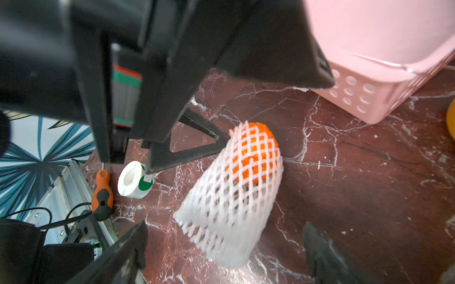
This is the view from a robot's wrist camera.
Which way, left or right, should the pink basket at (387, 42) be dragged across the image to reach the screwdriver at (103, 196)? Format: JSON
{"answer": "left"}
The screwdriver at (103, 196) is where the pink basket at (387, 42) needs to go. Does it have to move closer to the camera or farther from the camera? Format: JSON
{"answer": "farther"}
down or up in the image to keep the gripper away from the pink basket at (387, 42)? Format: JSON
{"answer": "down"}
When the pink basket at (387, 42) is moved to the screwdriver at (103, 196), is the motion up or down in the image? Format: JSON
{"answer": "down"}
